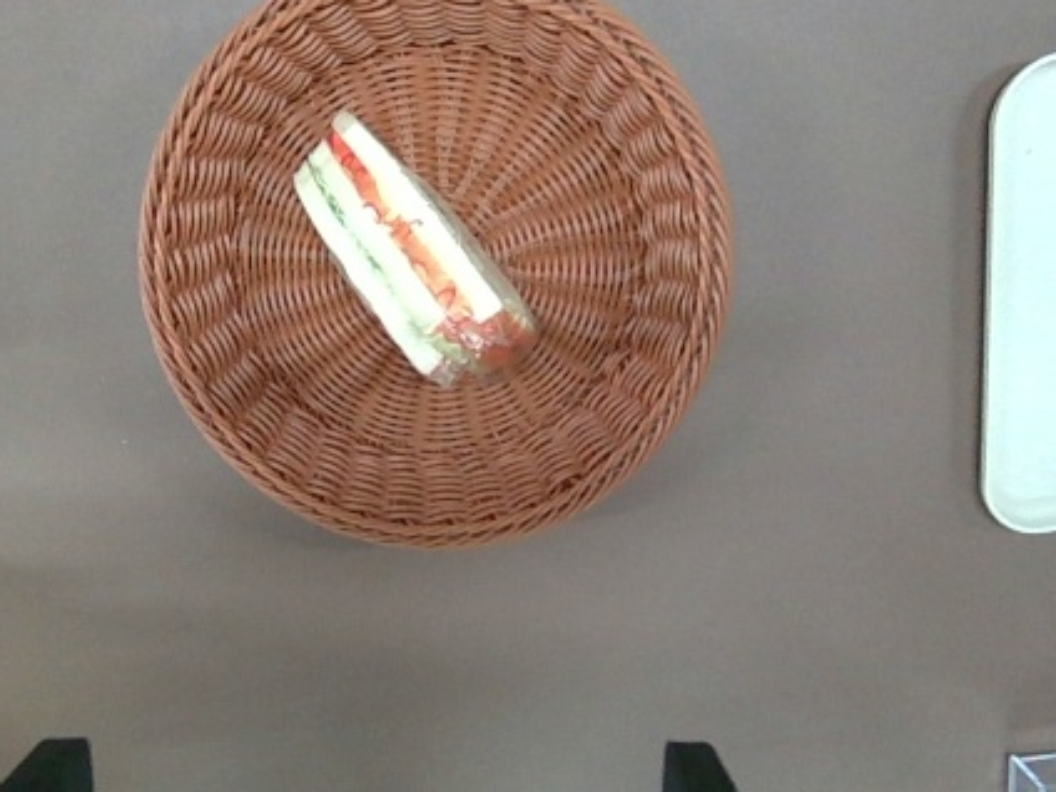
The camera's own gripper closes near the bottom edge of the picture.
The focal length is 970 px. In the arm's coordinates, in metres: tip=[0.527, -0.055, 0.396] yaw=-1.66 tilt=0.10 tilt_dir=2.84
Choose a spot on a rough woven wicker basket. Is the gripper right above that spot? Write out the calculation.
Rough woven wicker basket: at (504, 78)
Spot straight below the gripper: (446, 353)
Offset right in the picture ≈ 0.032 m
Offset up in the picture ≈ 0.144 m
Picture right, in the arm's axes = (cos(yaw), sin(yaw)) = (cos(-1.66), sin(-1.66)) = (-0.089, -0.996)
Picture up, in the arm's axes = (-sin(yaw), cos(yaw)) = (0.996, -0.089)
Move = offset right × picture right + offset up × picture up = 0.032 × (-0.089, -0.996) + 0.144 × (0.996, -0.089) = (0.141, -0.045) m
Goal = tip + move = (0.527, -0.055) + (0.141, -0.045) = (0.668, -0.100) m
Length of the move = √(0.141² + (-0.045)²) = 0.148 m
Lined up (within 0.02 m)? 0.148 ≥ 0.02, so no
